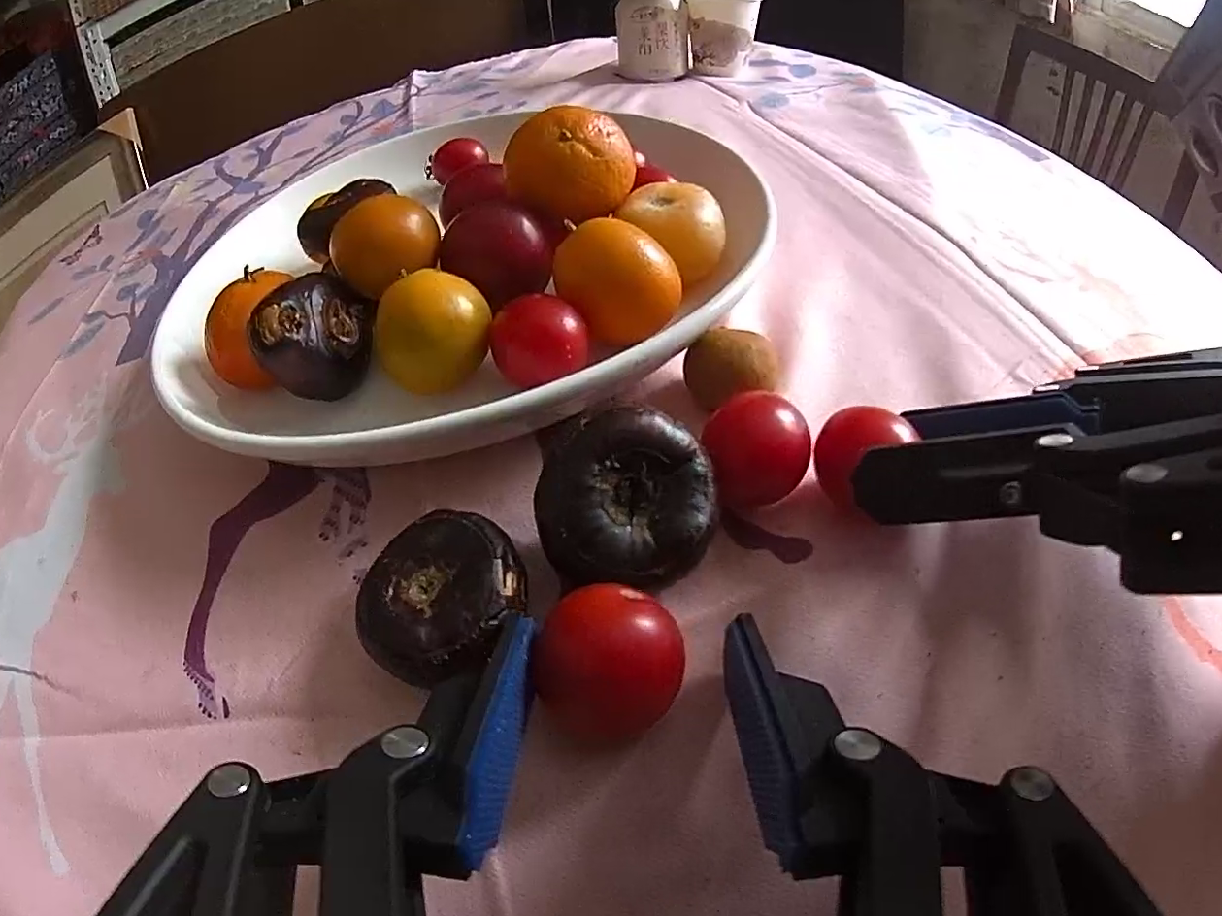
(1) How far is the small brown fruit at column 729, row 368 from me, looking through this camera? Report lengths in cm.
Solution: 16.9 cm.
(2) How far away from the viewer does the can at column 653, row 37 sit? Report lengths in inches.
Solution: 16.4 in.
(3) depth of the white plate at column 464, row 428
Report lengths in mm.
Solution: 136 mm.
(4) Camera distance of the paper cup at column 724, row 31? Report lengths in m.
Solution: 0.417 m.
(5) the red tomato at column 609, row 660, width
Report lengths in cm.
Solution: 2.9 cm.
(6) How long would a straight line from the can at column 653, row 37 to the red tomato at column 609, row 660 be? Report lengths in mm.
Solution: 526 mm.
